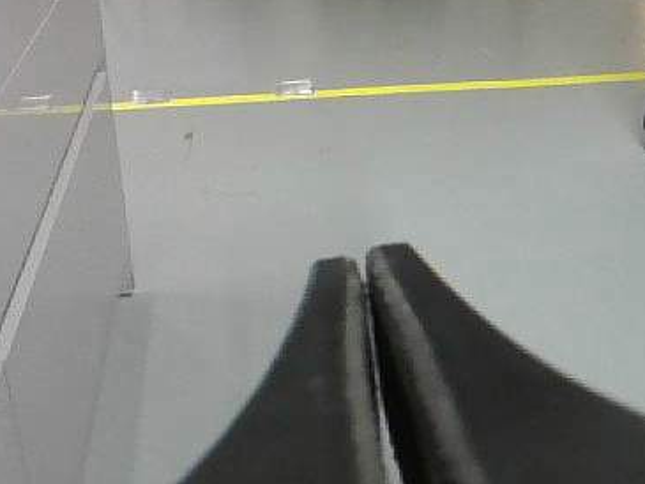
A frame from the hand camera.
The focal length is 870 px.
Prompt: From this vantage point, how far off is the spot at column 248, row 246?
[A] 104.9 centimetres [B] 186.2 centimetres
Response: [B] 186.2 centimetres

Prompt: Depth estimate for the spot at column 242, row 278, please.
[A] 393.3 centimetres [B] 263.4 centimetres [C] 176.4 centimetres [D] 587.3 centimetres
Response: [C] 176.4 centimetres

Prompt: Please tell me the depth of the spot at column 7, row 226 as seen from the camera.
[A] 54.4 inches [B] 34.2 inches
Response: [B] 34.2 inches

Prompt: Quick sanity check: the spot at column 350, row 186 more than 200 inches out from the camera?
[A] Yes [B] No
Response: [B] No

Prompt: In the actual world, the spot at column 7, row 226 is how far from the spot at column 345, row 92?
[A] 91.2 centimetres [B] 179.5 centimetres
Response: [B] 179.5 centimetres

